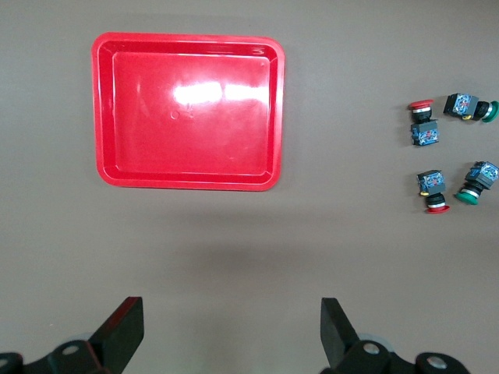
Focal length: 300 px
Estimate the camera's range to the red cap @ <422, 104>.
Approximately 0.527 m.
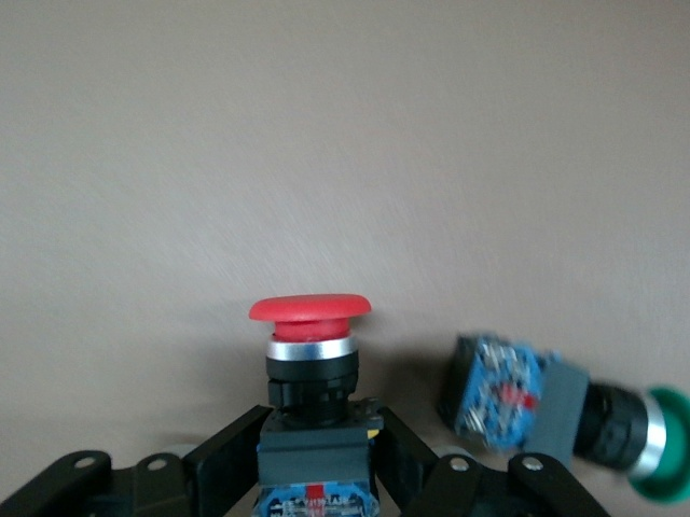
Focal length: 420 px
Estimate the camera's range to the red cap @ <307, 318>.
Approximately 0.126 m.
